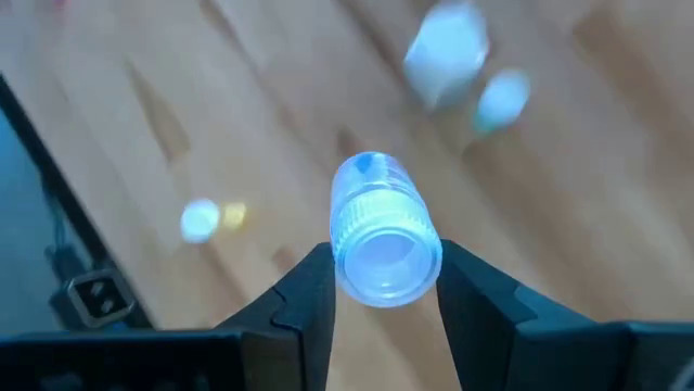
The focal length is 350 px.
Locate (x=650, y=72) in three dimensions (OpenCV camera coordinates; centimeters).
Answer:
(22.9, -9.6, 26.9)

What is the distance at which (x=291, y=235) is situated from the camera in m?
0.314

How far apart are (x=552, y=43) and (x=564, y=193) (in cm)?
12.0

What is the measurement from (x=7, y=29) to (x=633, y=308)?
0.631 metres

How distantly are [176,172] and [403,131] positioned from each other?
0.214m

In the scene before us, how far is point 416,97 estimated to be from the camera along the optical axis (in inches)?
11.62

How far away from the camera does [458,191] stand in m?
0.292

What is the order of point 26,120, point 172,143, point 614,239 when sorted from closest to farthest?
point 614,239 → point 172,143 → point 26,120

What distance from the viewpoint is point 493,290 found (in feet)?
0.241

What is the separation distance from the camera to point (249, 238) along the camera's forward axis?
0.319 metres

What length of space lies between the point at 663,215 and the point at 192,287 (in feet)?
1.315

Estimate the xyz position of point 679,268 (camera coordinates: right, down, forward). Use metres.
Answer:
(0.251, 0.055, 0.269)

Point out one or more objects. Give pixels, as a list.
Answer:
- clear white-capped bottle (382,230)

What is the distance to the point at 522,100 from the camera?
0.282 meters

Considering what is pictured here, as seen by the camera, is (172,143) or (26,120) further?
(26,120)

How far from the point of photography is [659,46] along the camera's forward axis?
268 mm

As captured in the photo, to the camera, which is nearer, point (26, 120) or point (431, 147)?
point (431, 147)

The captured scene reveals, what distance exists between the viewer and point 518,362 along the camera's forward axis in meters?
0.060
